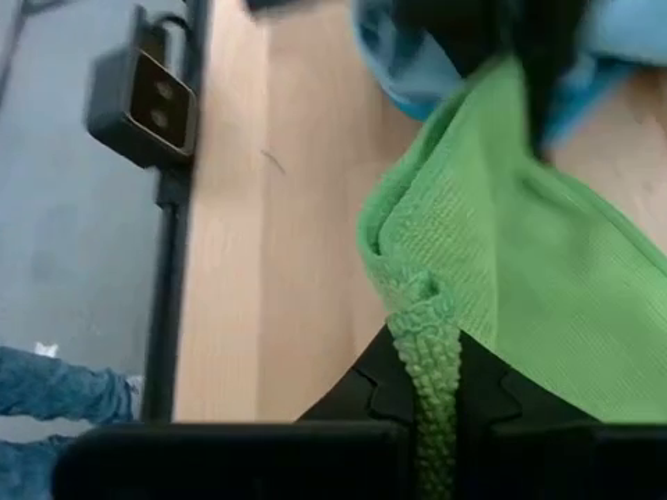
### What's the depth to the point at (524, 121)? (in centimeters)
16.9 centimeters

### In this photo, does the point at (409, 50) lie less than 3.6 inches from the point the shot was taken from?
no

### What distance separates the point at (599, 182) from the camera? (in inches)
7.1 inches

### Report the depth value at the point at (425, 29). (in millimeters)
157 millimeters

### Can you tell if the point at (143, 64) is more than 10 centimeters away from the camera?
yes

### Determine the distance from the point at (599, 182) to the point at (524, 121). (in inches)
1.8 inches

